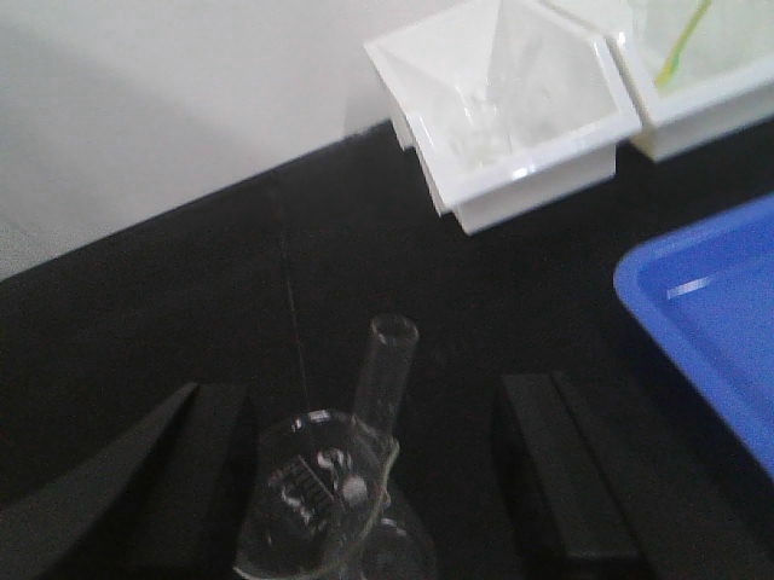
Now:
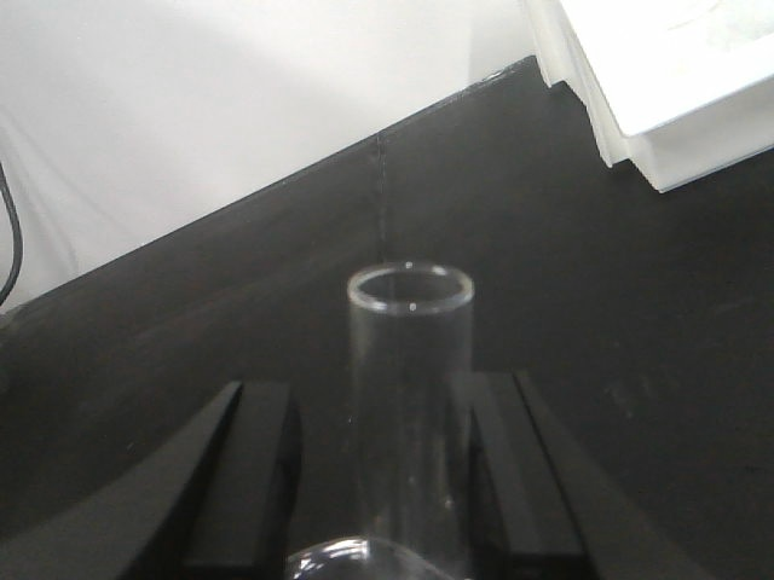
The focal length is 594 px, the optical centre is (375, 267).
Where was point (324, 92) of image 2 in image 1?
[230, 135]
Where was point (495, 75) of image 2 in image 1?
[363, 131]
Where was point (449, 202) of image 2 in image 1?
[333, 231]
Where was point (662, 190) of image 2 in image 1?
[470, 234]
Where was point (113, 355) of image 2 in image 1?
[48, 352]
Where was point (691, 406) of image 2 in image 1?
[475, 363]
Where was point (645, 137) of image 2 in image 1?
[457, 204]
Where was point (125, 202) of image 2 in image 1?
[44, 218]
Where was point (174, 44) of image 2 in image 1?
[103, 90]
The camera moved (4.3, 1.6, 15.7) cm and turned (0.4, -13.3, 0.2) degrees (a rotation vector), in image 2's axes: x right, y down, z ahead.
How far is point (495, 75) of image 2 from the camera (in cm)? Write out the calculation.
Same point in image 1: (363, 131)
Lens distortion: small
Without the rotation = (363, 131) rotated by (-0.4, 13.3, -0.2) degrees = (502, 132)
Shift in y = 132 - 75 = 57 px
Pixels from centre = 132 - 267 = -135 px
Depth = (focal length * move down - pixels from centre * move ahead) / shift = (594 * 1.6 - (-135) * 15.7) / 57 = (950.4 - (-2119.5)) / 57 = 3069.9 / 57 = 53.9 cm
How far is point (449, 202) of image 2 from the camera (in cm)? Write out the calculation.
Same point in image 1: (333, 231)
Lens distortion: small
Without the rotation = (333, 231) rotated by (-0.4, 13.3, -0.2) degrees = (472, 235)
Shift in y = 235 - 202 = 33 px
Pixels from centre = 235 - 267 = -32 px
Depth = (focal length * move down - pixels from centre * move ahead) / shift = (594 * 1.6 - (-32) * 15.7) / 33 = (950.4 - (-502.4)) / 33 = 1452.8 / 33 = 44.0 cm
